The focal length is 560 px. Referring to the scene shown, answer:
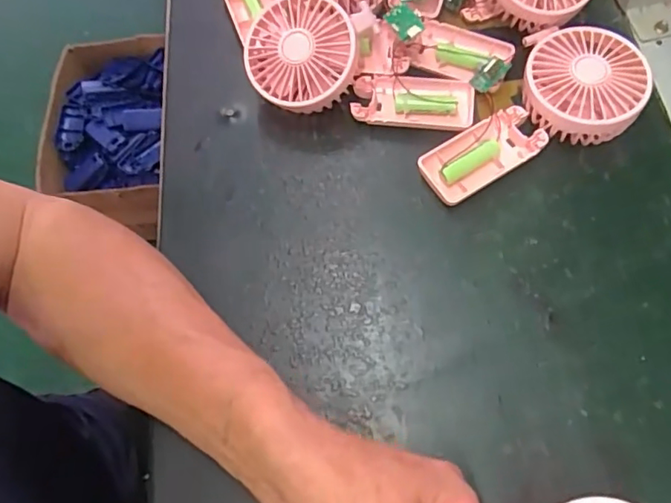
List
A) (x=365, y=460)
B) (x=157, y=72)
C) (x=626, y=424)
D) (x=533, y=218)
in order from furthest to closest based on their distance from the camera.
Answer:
(x=157, y=72), (x=533, y=218), (x=626, y=424), (x=365, y=460)

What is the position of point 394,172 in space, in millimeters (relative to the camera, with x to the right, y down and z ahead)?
(45, -61, 419)

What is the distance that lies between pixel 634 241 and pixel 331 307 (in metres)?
0.216

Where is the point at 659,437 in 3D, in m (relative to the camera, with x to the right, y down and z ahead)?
(0.197, 0.112, 0.338)

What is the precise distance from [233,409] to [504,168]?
0.246 metres

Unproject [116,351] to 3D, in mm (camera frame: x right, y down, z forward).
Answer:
(-126, 56, 338)

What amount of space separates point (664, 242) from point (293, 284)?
26.1 cm

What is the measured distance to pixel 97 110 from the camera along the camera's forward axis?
1081 millimetres

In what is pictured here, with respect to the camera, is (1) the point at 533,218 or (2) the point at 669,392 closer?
(2) the point at 669,392

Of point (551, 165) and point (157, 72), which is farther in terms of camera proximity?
point (157, 72)

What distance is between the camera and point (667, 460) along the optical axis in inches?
13.13

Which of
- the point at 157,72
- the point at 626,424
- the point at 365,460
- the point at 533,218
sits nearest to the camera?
the point at 365,460

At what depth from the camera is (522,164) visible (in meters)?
0.406

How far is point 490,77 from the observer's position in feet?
1.351

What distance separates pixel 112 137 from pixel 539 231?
909 millimetres

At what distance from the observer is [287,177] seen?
430mm

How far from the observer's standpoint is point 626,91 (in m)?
0.384

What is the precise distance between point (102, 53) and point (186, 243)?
2.978ft

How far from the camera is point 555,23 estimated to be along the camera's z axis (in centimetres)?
42.4

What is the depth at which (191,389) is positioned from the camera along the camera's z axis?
0.319m

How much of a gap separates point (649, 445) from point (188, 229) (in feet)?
1.094

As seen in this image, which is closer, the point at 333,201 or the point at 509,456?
the point at 509,456

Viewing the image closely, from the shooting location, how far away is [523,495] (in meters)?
0.340
